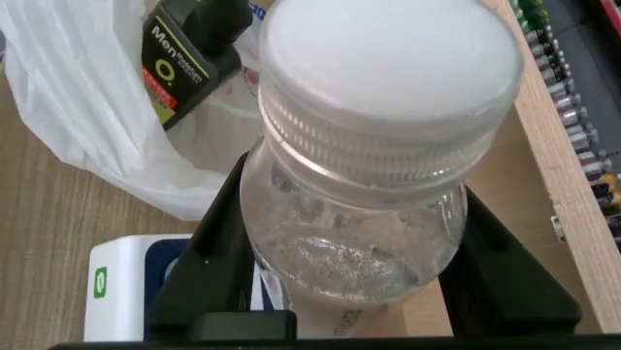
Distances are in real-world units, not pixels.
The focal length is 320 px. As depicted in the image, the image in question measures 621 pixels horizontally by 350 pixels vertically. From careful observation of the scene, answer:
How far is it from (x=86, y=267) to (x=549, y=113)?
0.370 meters

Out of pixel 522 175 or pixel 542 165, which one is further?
pixel 522 175

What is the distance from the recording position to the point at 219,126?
1.091 ft

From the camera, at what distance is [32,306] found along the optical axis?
18.9 cm

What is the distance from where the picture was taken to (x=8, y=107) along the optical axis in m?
0.208

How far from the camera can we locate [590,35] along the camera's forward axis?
63.50 inches

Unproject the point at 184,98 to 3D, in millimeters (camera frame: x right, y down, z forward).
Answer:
(-96, -58, 242)

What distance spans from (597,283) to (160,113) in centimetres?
35.5

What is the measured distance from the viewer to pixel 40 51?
18.7cm

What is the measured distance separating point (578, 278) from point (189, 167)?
0.308 meters

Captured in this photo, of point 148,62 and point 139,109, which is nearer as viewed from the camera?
point 139,109

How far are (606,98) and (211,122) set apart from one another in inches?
78.44

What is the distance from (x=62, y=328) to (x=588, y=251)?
36.3cm

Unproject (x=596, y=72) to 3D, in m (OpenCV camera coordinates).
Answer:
(1.440, -0.509, 1.575)

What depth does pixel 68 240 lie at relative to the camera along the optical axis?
0.211 meters

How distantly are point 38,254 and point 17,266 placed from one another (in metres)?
0.011

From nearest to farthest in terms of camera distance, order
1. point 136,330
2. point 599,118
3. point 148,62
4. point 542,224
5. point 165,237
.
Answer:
point 136,330 → point 165,237 → point 148,62 → point 542,224 → point 599,118

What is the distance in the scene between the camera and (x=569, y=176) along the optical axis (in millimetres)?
245

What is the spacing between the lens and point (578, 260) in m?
0.234

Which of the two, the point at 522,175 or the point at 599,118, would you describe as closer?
the point at 522,175

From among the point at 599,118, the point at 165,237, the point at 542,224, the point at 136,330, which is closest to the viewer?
the point at 136,330

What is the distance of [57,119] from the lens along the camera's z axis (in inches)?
7.79

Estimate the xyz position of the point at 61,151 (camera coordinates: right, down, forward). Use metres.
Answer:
(-0.164, -0.015, 0.207)
